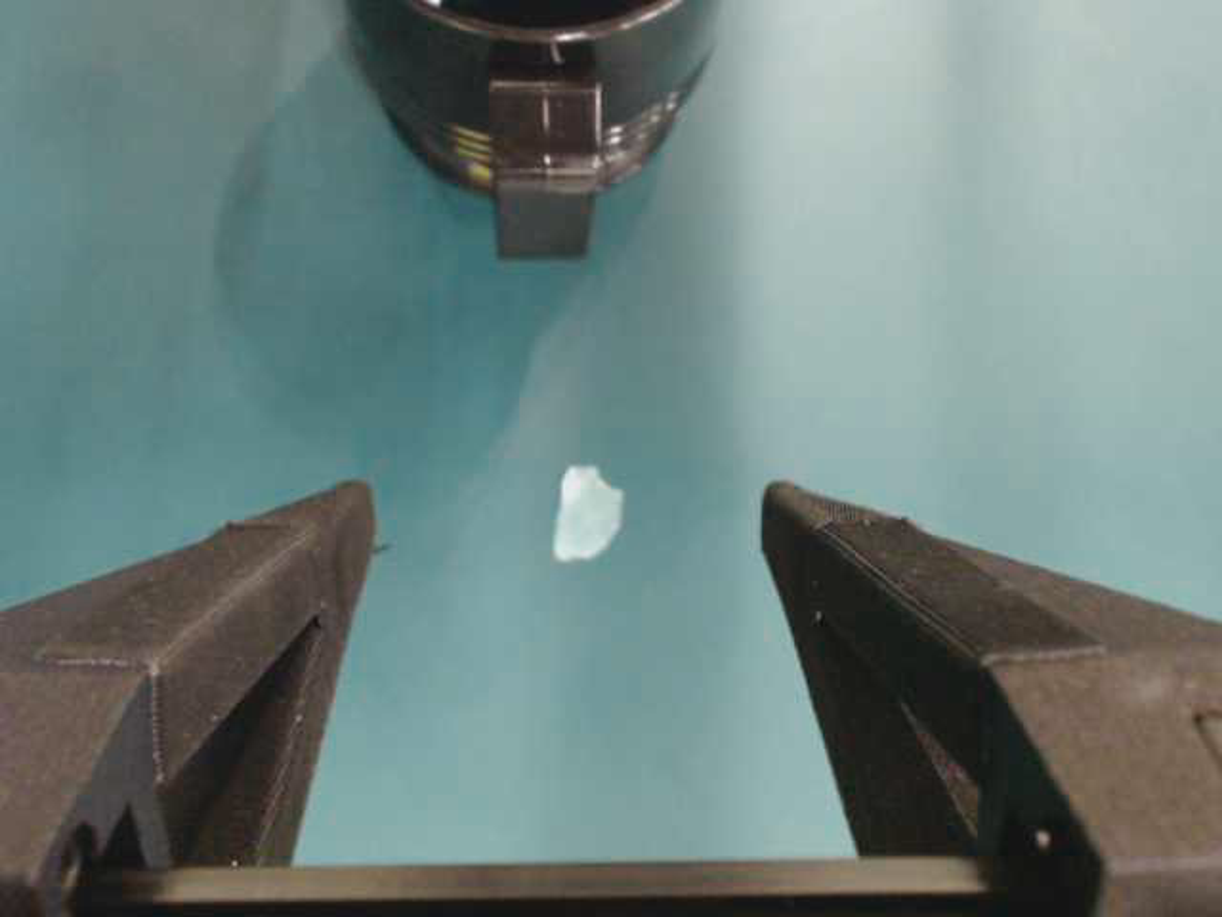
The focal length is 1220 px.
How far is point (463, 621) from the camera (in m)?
0.22
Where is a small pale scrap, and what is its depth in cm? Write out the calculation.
Pixel: (592, 505)
Edge pixels: (584, 561), (595, 468)
Size in pixels = sqrt((595 - 584)^2 + (561 - 468)^2) = 94 px
True size ≈ 1.8 cm
Depth = focal length * true size / size in pixels = 1220 * 1.8 / 94 = 23.4 cm
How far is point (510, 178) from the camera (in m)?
0.19
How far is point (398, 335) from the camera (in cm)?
23.5
